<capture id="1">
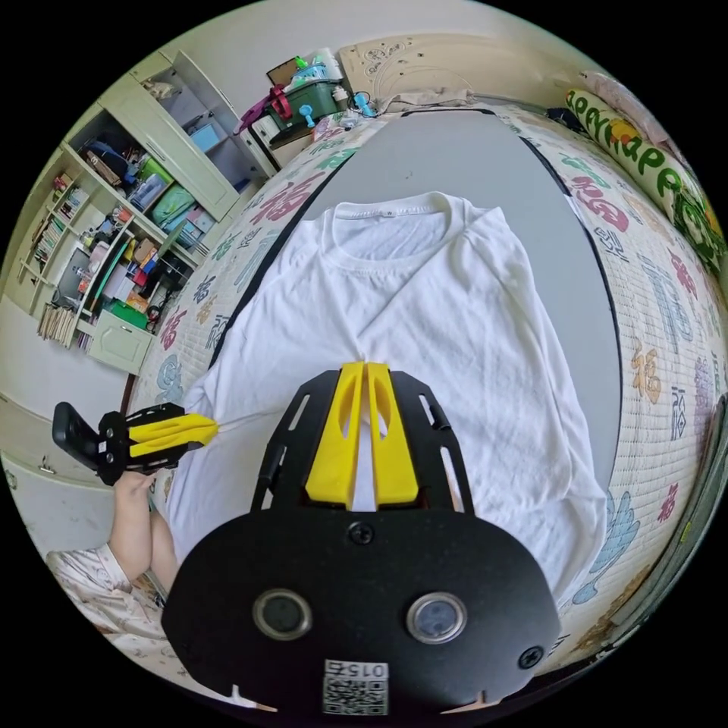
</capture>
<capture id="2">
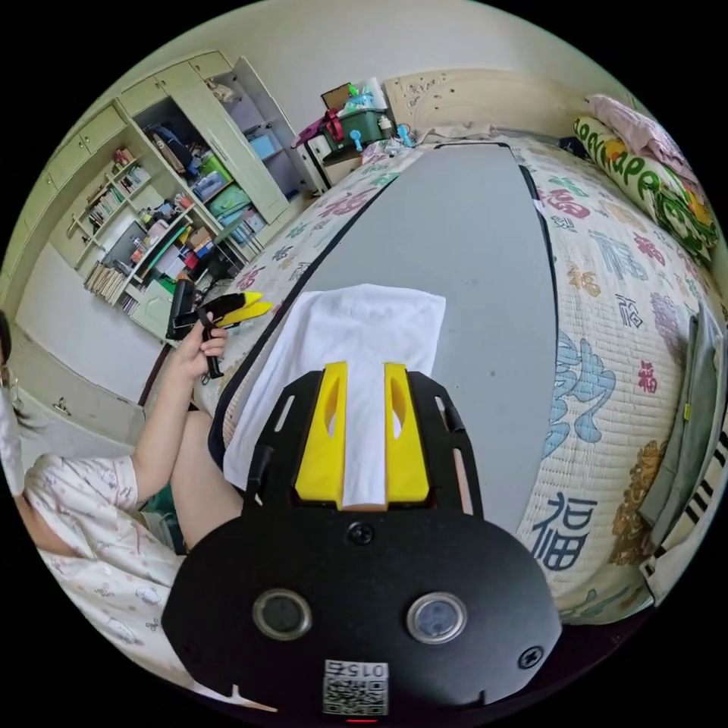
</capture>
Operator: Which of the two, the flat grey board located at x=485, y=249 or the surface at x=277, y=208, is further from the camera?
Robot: surface at x=277, y=208
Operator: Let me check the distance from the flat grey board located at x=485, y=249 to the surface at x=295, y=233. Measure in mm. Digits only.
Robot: 1013
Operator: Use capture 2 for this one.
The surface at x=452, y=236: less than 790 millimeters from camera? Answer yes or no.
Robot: yes
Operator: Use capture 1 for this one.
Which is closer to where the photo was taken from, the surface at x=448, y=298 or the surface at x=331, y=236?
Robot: surface at x=448, y=298
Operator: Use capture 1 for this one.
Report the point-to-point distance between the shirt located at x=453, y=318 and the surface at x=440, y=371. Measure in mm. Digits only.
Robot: 76
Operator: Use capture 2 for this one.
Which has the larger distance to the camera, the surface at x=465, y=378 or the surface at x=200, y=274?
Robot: surface at x=200, y=274
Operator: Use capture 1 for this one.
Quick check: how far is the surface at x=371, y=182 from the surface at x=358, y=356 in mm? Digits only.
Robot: 536
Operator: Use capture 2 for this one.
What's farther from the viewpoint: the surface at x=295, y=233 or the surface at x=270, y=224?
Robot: surface at x=270, y=224
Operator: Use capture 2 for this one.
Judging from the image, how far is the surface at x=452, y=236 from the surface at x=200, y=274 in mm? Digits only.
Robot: 4012
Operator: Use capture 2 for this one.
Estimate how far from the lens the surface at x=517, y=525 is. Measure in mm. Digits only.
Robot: 208
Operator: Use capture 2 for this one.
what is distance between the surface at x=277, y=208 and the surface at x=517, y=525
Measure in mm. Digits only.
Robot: 4374
